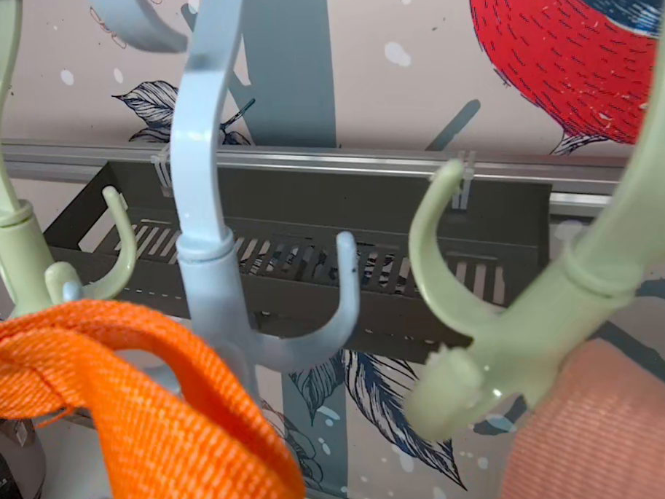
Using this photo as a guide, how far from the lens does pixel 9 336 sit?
0.091 m

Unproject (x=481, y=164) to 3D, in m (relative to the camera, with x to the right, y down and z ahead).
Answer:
(0.111, -0.060, 0.404)

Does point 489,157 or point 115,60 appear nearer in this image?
point 489,157

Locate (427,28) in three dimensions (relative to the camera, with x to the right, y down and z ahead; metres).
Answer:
(0.072, -0.164, 0.418)

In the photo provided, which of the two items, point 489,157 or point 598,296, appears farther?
point 489,157

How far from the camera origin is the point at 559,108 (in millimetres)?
415

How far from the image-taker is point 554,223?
44.9 cm

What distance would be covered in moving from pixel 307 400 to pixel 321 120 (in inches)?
12.87

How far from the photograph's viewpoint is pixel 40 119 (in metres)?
0.554

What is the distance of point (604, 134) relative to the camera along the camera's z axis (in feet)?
1.356

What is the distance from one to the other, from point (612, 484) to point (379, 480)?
0.565m

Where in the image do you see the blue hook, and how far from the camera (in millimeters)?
[213,270], 123 millimeters

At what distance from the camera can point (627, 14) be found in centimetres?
38.0

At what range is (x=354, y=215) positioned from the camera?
0.433 metres

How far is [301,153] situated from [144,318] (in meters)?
0.364

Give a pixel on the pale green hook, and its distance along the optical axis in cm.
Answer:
[545, 313], 11.8 cm

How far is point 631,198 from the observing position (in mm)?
100

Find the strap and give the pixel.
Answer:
(143,406)

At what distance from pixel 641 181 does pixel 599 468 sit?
2.25 inches

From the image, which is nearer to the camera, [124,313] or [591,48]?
[124,313]
